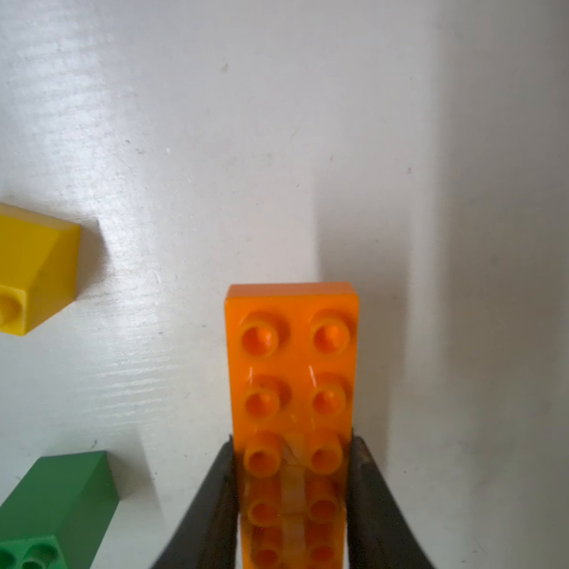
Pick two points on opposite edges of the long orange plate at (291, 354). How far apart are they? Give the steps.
Physical span ≈ 3.2 cm
Edge pixels: (233, 425), (351, 425)
Apparent span = 351 − 233 = 118 px
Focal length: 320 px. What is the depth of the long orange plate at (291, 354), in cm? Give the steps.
Distance = focal length × physical span ÷ apparent span = 320 × 3.2 ÷ 118 = 8.7 cm
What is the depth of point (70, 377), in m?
0.143
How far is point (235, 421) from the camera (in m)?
0.085
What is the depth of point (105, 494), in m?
0.155
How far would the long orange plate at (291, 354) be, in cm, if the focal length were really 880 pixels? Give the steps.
Distance = focal length × physical span ÷ apparent span = 880 × 3.2 ÷ 118 = 23.9 cm
